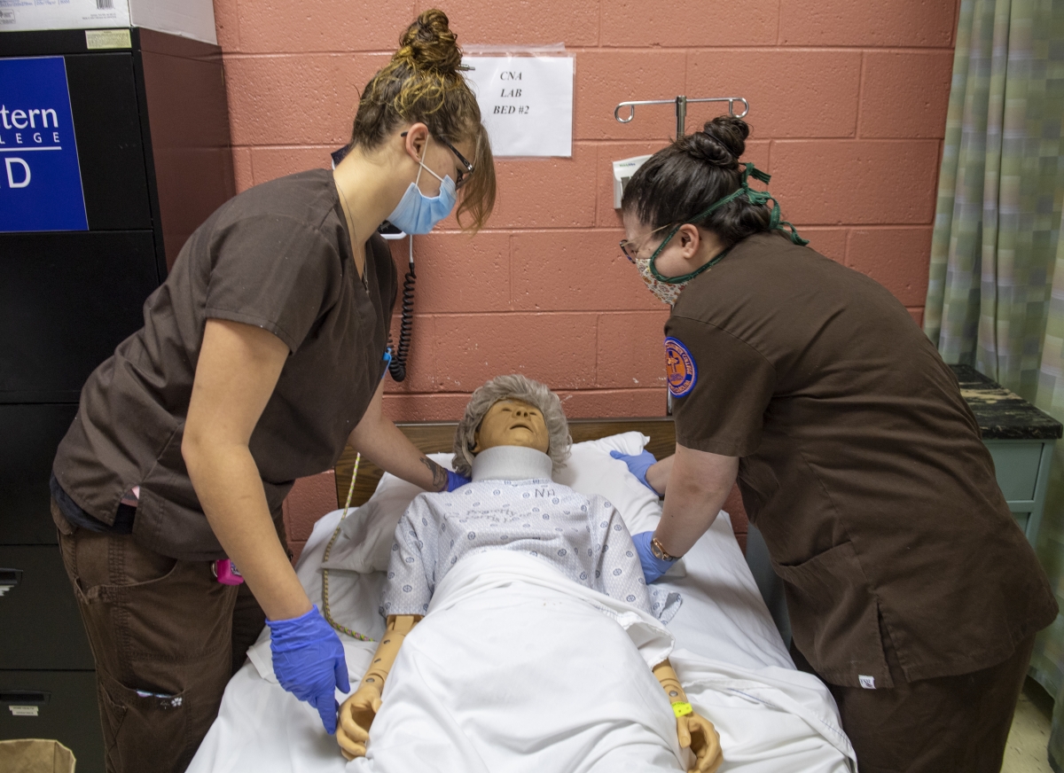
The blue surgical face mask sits 1.8 meters from the camera.
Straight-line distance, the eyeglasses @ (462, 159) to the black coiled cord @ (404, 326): 0.8 meters.
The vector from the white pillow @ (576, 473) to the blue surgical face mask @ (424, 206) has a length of 0.9 meters.
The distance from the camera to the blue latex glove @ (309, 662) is 1.7 meters.
